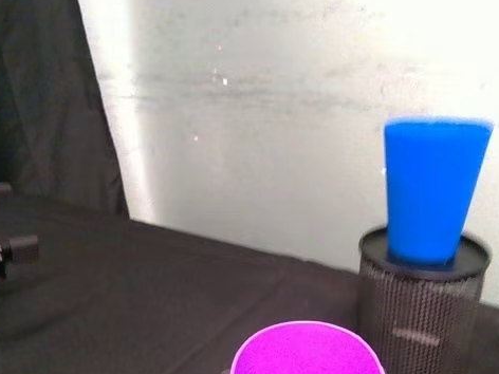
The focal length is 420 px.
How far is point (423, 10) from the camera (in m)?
0.590
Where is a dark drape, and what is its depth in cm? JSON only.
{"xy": [21, 120], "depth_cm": 77.7}
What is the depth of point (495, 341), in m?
0.336
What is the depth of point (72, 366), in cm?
32.6
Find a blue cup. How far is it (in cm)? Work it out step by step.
Location: (435, 153)
Opposite edges: (387, 189), (473, 192)
Apparent size = √((473 − 387)² + (192 − 189)²) = 86 px
True size ≈ 5.0 cm
Distance = focal length × true size ÷ apparent size = 420 × 5.0 ÷ 86 = 24.4 cm
